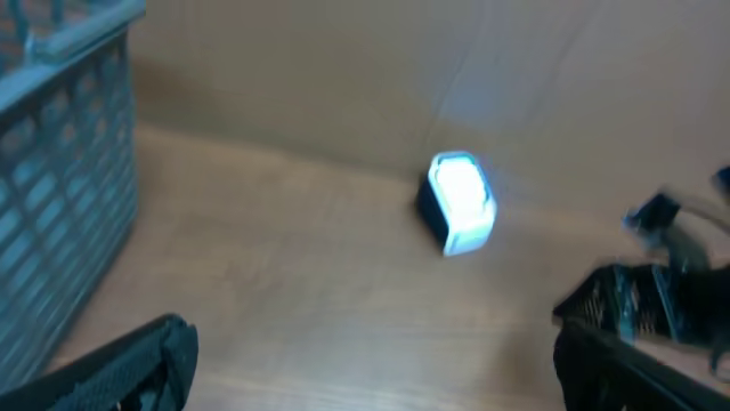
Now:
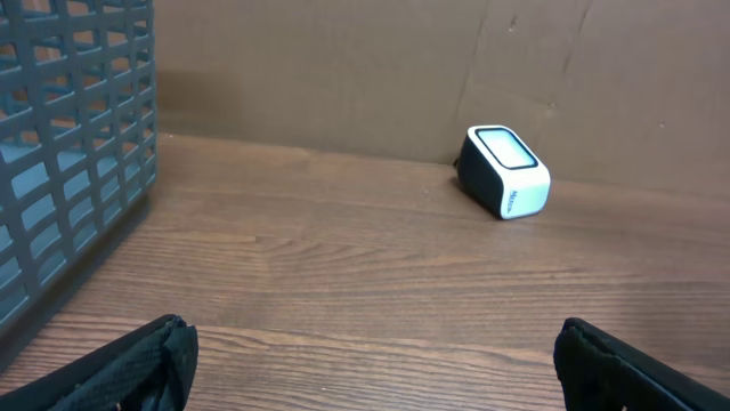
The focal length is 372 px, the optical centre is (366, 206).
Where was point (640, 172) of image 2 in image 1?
[582, 207]
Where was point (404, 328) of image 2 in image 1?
[338, 374]
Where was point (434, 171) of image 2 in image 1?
[397, 190]
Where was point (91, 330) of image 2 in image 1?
hidden
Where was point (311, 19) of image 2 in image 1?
[292, 39]
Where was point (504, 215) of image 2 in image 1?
[446, 253]
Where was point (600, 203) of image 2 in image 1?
[537, 237]
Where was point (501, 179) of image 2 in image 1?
[447, 224]
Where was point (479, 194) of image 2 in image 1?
[431, 225]
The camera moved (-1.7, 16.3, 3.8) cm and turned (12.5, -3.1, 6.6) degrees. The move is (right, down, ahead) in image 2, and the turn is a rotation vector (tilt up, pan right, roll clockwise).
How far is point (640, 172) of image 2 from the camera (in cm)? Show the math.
In image 1: (582, 207)
Lens distortion: small
With the camera's turn undone = (582, 207) rotated by (-12.5, 3.1, -6.6) degrees = (617, 263)
Shift in y = 263 - 172 = 91 px
Pixels from centre = 263 - 206 = 57 px
Depth = (focal length * move down - pixels from centre * move ahead) / shift = (372 * 16.3 - 57 * 3.8) / 91 = (6063.6 - 216.6) / 91 = 5847 / 91 = 64.3 cm
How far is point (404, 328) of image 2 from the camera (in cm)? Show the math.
In image 1: (338, 374)
Lens distortion: small
With the camera's turn undone = (338, 374) rotated by (-12.5, 3.1, -6.6) degrees = (383, 485)
Shift in y = 485 - 328 = 157 px
Pixels from centre = 485 - 206 = 279 px
Depth = (focal length * move down - pixels from centre * move ahead) / shift = (372 * 16.3 - 279 * 3.8) / 157 = (6063.6 - 1060.2) / 157 = 5003.4 / 157 = 31.9 cm
